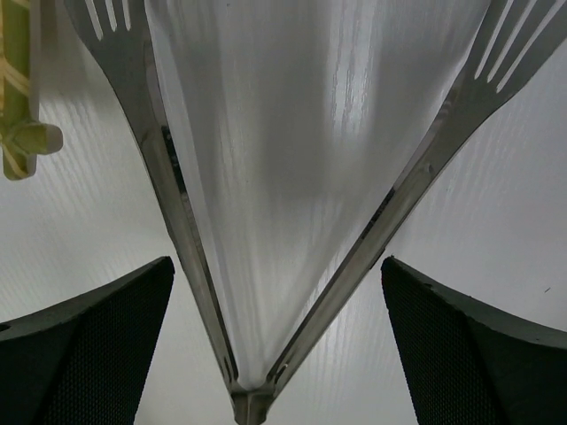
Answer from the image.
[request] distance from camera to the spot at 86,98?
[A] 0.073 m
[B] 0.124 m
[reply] [B] 0.124 m
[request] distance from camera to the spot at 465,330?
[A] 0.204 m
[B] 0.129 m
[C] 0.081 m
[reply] [C] 0.081 m
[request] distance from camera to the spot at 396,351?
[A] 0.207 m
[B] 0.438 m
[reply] [A] 0.207 m
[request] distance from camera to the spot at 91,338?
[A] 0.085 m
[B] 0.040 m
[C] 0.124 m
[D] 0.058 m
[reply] [A] 0.085 m
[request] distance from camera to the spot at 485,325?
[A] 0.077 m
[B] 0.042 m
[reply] [A] 0.077 m
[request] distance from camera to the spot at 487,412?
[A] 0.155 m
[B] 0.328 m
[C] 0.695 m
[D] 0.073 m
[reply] [D] 0.073 m
